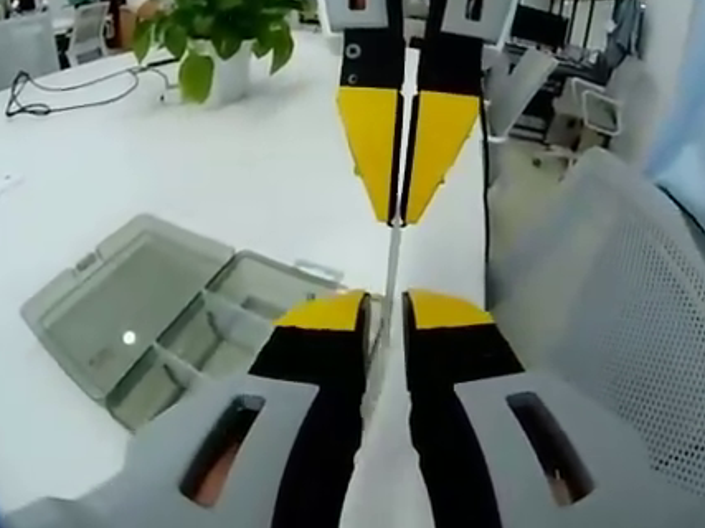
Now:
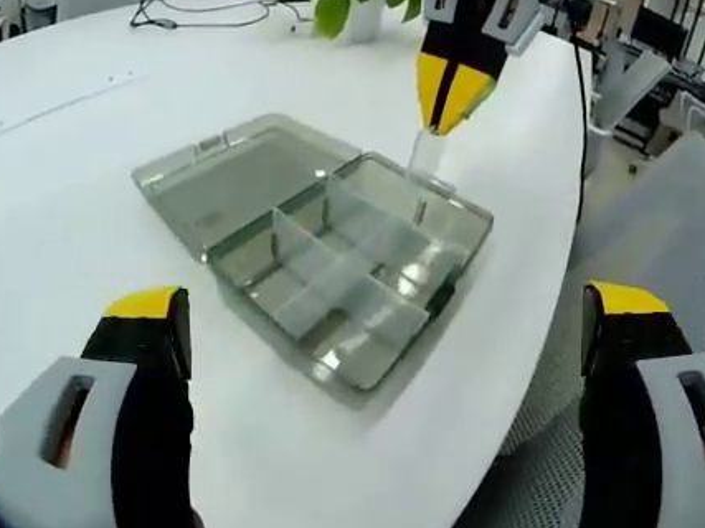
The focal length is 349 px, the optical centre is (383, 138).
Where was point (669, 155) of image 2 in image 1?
[576, 173]
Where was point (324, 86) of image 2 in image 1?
[196, 163]
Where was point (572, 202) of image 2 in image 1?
[478, 237]
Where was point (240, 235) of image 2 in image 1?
[131, 375]
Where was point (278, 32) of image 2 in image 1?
[148, 103]
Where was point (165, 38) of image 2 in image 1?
[39, 127]
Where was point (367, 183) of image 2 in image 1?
[249, 285]
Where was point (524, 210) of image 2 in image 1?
[427, 264]
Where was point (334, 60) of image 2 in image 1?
[204, 127]
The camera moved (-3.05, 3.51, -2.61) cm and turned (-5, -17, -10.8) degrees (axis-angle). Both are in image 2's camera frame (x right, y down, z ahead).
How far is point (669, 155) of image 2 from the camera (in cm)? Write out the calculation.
In image 1: (576, 173)
Lens distortion: too large to triangulate
Depth ≈ 24.8 cm
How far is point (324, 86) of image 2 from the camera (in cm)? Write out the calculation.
In image 1: (196, 163)
Lens distortion: too large to triangulate
Depth ≈ 49.5 cm
